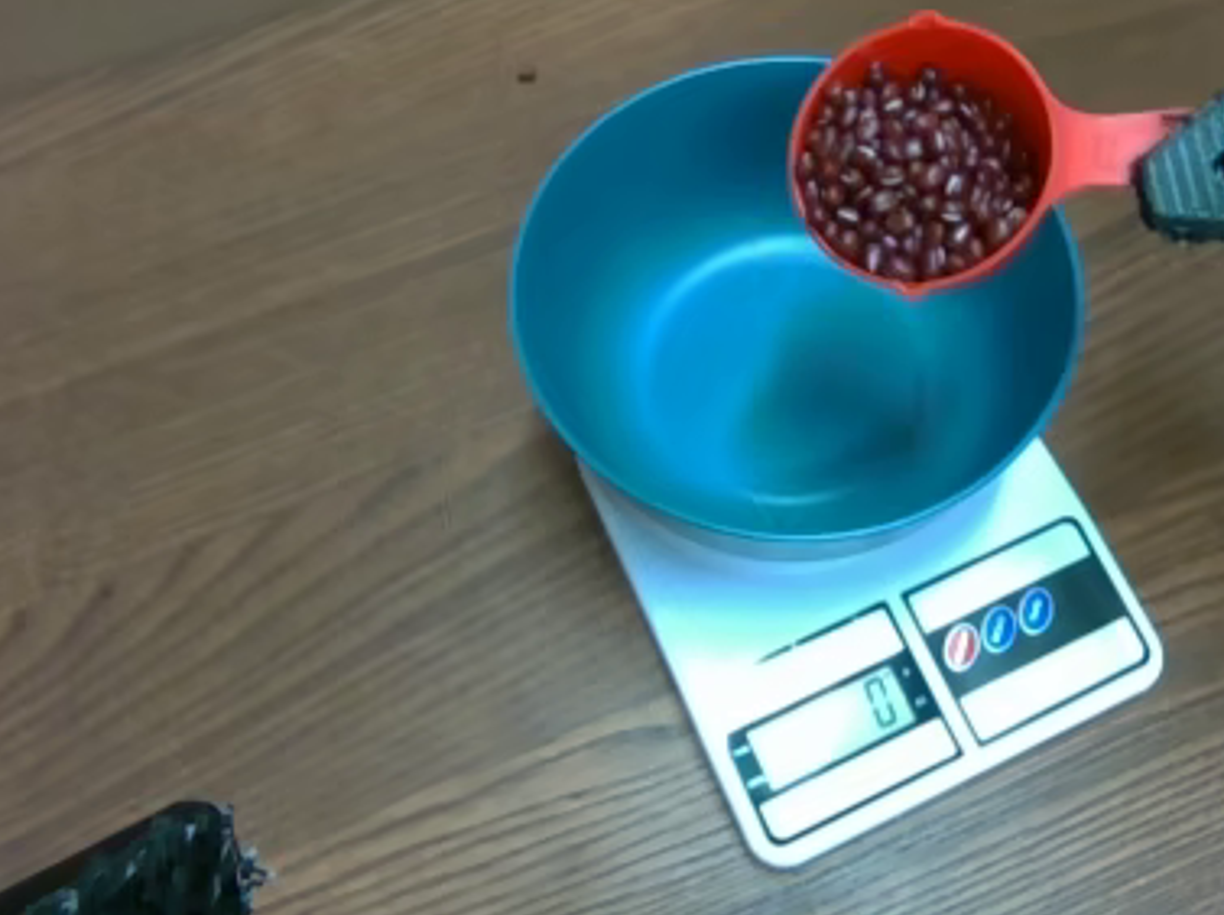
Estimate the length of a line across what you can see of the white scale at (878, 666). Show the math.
True span: about 15.1 cm
Edges: (675, 677), (1079, 500)
Apparent span = sqrt((1079 - 675)^2 + (677 - 500)^2) = 441 px
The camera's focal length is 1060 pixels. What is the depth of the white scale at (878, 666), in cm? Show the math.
Depth = focal length * true span / apparent span = 1060 * 15.1 / 441 = 36.3 cm
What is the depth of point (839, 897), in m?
0.34
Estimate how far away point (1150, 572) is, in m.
0.38
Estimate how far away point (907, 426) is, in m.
0.37
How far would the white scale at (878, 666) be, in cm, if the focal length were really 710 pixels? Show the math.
Depth = focal length * true span / apparent span = 710 * 15.1 / 441 = 24.3 cm
